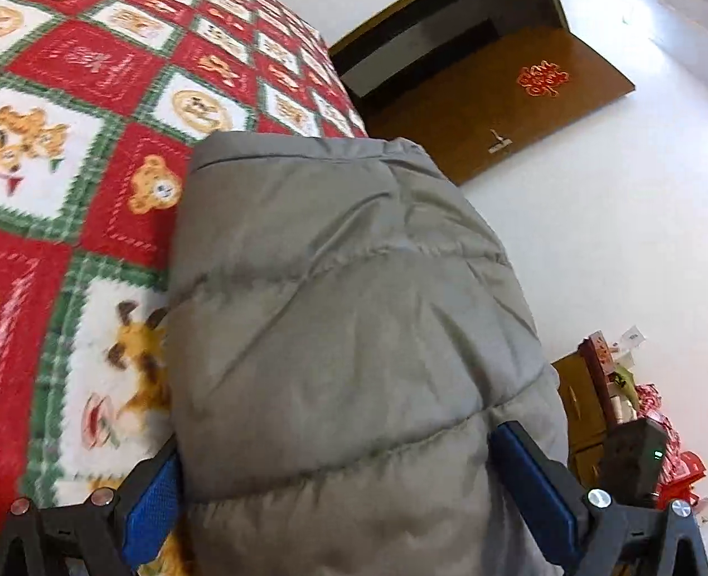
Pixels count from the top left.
foreground pick, the spot at [557, 159] vs the white wall at [624, 252]:
the white wall at [624, 252]
foreground pick, the grey padded jacket at [345, 364] vs the brown wooden door at [500, 106]:
the grey padded jacket
foreground pick, the spot at [631, 253] vs the wooden cabinet at [584, 408]:
the wooden cabinet at [584, 408]
foreground pick, the spot at [117, 150] vs the spot at [610, 297]:
the spot at [117, 150]
foreground pick, the spot at [599, 273] vs the spot at [353, 438]:
the spot at [353, 438]
distance camera to the spot at [154, 447]:
0.09m
d(the spot at [353, 438], the white wall at [624, 252]):
1.84m
